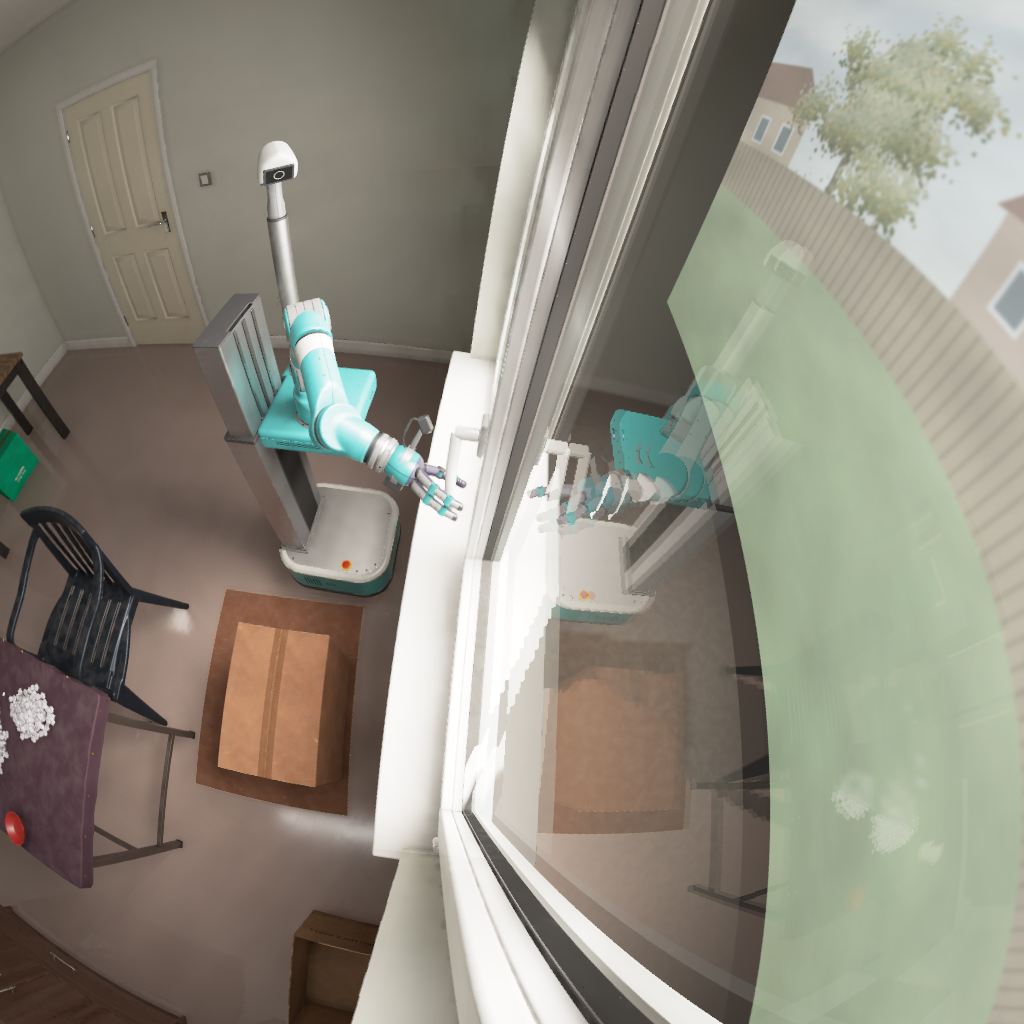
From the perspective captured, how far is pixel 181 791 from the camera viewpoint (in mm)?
1202

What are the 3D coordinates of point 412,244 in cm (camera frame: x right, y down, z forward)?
(-52.3, -140.7, 198.3)

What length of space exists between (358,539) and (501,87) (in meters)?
2.066

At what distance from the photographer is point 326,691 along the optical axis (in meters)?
1.268

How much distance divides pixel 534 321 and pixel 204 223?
2646 mm

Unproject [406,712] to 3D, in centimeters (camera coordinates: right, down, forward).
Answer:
(-21.0, 39.9, 79.9)

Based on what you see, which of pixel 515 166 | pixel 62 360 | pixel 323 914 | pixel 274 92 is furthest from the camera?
pixel 62 360

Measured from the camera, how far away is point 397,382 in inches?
99.54

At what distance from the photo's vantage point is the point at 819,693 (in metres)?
1.591

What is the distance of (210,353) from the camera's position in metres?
0.804

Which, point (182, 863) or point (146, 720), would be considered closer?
point (182, 863)

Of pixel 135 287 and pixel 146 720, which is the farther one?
pixel 135 287

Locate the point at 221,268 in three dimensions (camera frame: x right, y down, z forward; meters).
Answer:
(-1.770, -1.484, 1.986)

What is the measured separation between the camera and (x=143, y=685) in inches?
54.31

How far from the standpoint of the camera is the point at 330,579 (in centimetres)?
163.0

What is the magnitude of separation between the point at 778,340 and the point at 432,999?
2.990 meters

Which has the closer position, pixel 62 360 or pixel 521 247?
pixel 521 247

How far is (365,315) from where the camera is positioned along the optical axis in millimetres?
2376

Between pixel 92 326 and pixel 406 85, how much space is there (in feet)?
10.023

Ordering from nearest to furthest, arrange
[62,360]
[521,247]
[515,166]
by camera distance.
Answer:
[515,166]
[521,247]
[62,360]

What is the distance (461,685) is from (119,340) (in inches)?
148.35

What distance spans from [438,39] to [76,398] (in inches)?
129.76

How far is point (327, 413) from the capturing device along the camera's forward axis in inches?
24.01
